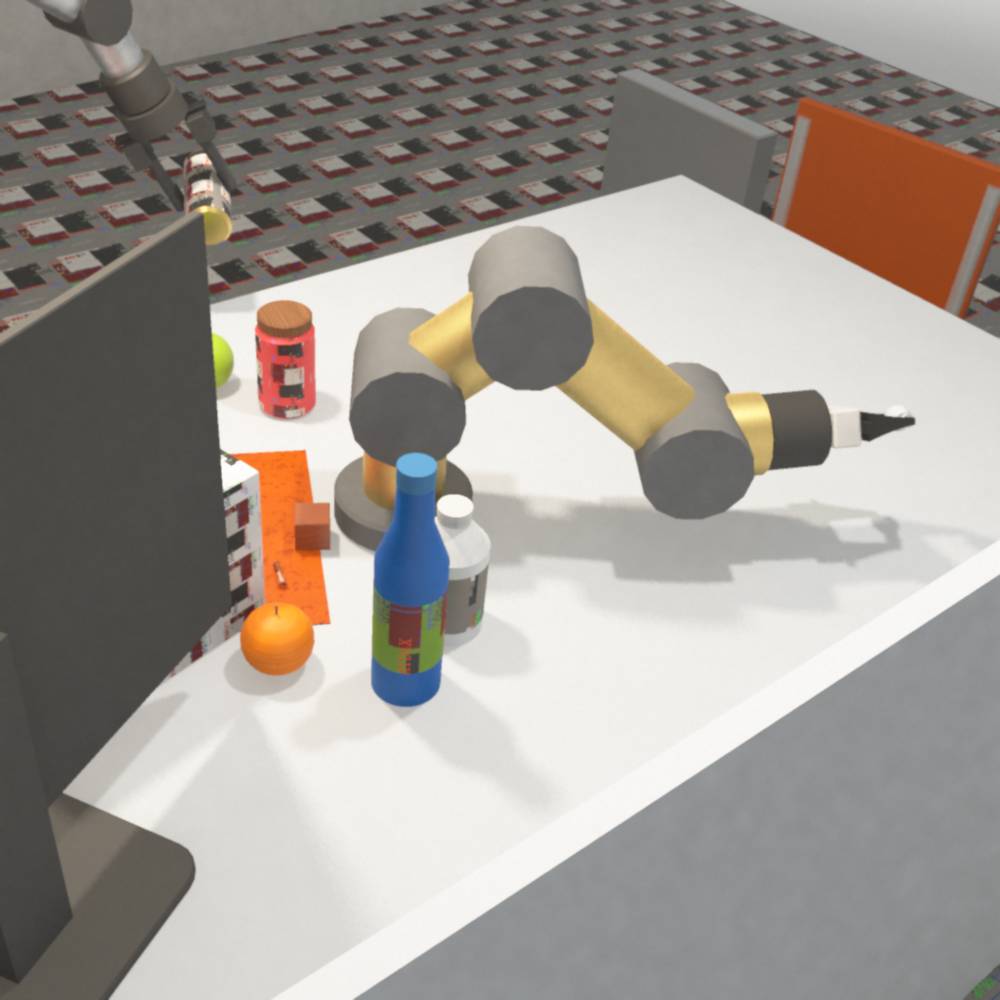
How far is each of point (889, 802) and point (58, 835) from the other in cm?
61.4

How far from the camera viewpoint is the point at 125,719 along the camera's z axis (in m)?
0.870

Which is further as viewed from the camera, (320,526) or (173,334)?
(320,526)

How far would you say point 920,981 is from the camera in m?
1.444

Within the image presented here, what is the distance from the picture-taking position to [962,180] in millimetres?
2100

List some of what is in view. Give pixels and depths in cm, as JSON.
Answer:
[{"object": "bottle", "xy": [410, 591], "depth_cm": 93.7}, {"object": "block", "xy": [312, 526], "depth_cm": 114.3}]

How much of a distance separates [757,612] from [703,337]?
1.674 feet

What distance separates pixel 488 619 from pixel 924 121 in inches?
167.06

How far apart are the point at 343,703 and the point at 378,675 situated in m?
0.039

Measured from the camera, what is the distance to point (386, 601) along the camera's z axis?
37.47 inches

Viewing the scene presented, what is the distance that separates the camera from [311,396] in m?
1.329

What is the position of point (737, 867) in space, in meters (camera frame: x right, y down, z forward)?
(0.149, 0.230, 0.760)

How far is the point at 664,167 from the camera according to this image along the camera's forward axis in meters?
2.712

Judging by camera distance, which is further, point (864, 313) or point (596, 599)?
point (864, 313)

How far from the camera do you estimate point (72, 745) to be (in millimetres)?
814

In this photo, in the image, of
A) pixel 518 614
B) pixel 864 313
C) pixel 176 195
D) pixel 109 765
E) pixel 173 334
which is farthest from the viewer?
pixel 864 313

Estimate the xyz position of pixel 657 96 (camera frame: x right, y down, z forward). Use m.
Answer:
(0.345, -0.883, 2.657)

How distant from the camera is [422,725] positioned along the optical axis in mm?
1004
